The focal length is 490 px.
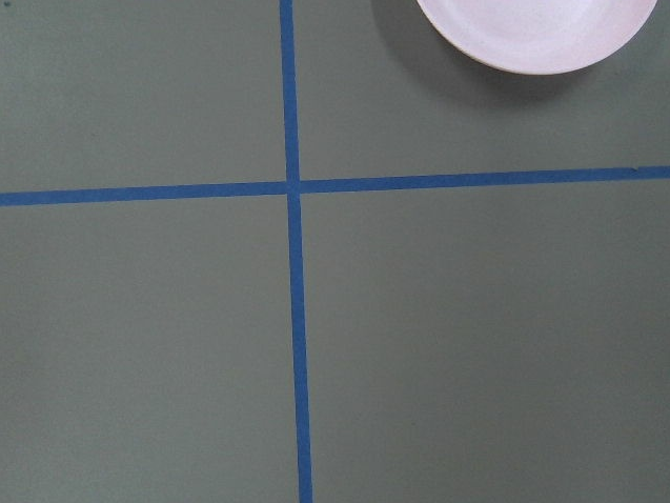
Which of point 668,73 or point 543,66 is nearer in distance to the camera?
point 543,66

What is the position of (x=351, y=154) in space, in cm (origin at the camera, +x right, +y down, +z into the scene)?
(1.3, -7.6, 38.2)

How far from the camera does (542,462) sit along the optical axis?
376mm

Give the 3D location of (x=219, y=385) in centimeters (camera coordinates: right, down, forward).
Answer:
(-8.9, 10.3, 37.4)

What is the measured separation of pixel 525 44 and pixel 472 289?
0.193m

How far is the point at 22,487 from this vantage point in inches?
14.50

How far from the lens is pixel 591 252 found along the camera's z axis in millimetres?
382

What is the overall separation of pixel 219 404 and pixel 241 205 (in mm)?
154

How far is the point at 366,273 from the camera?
37.9cm

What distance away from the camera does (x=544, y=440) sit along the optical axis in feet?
1.235

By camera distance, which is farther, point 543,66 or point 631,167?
point 631,167

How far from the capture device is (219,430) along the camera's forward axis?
1.222 feet

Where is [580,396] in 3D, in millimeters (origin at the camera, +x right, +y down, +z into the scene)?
(190, 112, 378)

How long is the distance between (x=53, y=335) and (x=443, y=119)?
34.5 centimetres

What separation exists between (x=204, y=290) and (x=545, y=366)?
0.270 m

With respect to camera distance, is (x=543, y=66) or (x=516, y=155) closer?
(x=543, y=66)

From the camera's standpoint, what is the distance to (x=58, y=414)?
0.371 metres

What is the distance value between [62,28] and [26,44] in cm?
3.0

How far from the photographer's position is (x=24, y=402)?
0.371 meters

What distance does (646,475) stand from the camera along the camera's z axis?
37.7 cm

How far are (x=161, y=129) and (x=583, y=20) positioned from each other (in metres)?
0.338
